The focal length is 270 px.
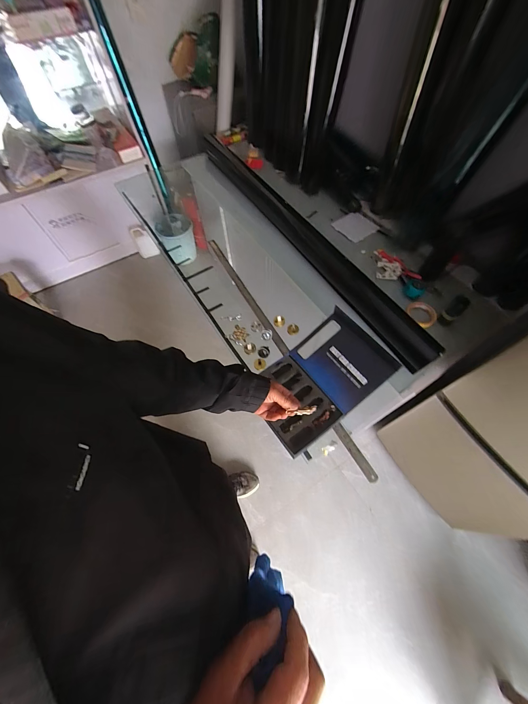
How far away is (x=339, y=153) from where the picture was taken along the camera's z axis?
46.06 inches

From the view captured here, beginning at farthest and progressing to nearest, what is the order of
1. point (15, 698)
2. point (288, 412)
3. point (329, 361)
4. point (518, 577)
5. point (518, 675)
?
point (518, 577) > point (518, 675) > point (329, 361) > point (288, 412) > point (15, 698)

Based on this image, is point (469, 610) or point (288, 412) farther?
point (469, 610)

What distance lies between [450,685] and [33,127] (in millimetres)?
3520

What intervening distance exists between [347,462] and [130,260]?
7.040 ft

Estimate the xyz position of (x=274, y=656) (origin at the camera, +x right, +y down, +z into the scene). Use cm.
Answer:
(0.9, 25.9, 22.5)

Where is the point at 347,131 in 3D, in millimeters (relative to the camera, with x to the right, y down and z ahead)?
(346, -917, 1101)

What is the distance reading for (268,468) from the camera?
4.539 feet

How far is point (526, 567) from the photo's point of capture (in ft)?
3.666

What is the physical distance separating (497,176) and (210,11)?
60.95 inches

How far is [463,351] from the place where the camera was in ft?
2.825

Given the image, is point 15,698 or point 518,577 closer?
point 15,698

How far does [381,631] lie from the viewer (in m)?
1.095

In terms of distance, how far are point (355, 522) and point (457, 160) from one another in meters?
1.454

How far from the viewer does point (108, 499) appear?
0.192 metres

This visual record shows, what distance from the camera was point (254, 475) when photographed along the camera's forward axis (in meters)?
1.336

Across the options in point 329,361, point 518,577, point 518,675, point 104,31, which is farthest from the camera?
point 104,31

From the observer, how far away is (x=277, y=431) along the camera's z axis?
2.377 ft

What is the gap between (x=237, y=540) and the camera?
31.9cm

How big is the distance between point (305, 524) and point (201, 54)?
8.285ft

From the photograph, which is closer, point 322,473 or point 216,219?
point 322,473

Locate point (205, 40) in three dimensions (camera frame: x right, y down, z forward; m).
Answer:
(-0.299, -1.593, 1.357)

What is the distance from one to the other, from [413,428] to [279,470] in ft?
2.283
